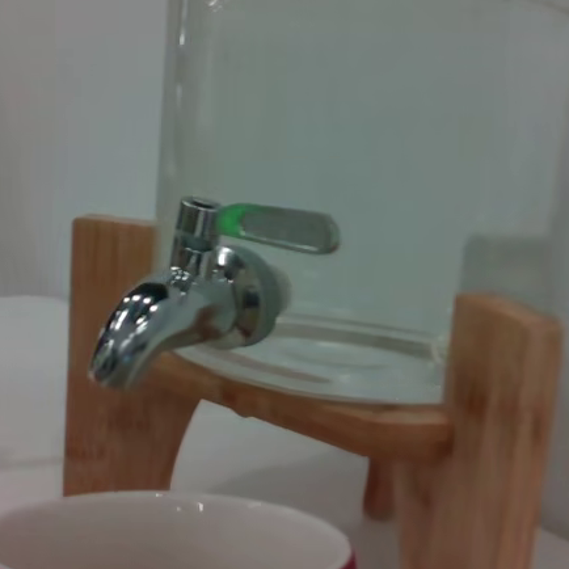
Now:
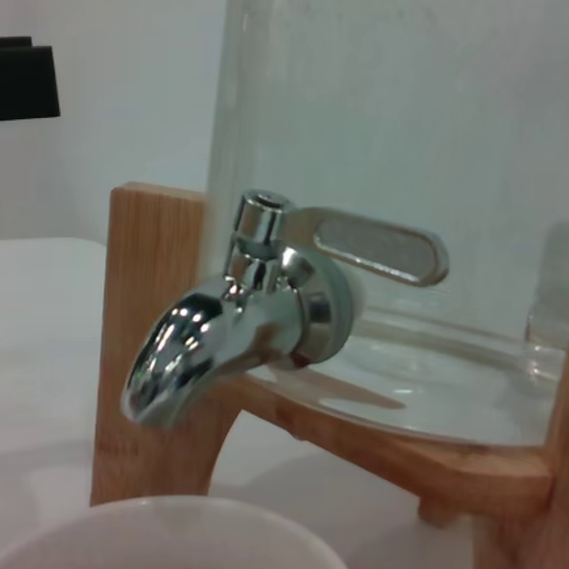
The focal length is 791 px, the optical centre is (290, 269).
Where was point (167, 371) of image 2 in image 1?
[123, 347]
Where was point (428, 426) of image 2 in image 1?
[347, 392]
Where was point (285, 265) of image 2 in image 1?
[221, 262]
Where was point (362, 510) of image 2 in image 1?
[313, 511]
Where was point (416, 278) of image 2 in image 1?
[315, 248]
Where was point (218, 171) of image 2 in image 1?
[164, 195]
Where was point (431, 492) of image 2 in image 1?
[351, 441]
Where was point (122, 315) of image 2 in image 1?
[86, 330]
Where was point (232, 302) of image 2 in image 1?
[177, 287]
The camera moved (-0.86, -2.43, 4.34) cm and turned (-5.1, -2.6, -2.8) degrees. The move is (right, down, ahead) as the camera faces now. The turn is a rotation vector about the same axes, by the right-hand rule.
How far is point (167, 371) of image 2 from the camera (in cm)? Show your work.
Same point in image 1: (123, 347)
Lens distortion: small
With the camera's turn undone = (123, 347) rotated by (5.1, 2.6, 2.8) degrees = (159, 269)
Shift in y = 269 - 371 = -102 px
Pixels from centre = 269 - 269 = 0 px
Depth = (focal length × move down - pixels from centre × move ahead) / shift = (791 × (-2.43) - 0 × 4.34) / (-102) = (-1922.13 - 0) / (-102) = -1922.13 / (-102) = 18.8 cm
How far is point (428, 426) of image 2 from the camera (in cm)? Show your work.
Same point in image 1: (347, 392)
Lens distortion: small
With the camera's turn undone = (347, 392) rotated by (5.1, 2.6, 2.8) degrees = (378, 325)
Shift in y = 325 - 426 = -101 px
Pixels from centre = 325 - 269 = 56 px
Depth = (focal length × move down - pixels from centre × move ahead) / shift = (791 × (-2.43) - 56 × 4.34) / (-101) = (-1922.13 - 243.04) / (-101) = -2165.17 / (-101) = 21.4 cm
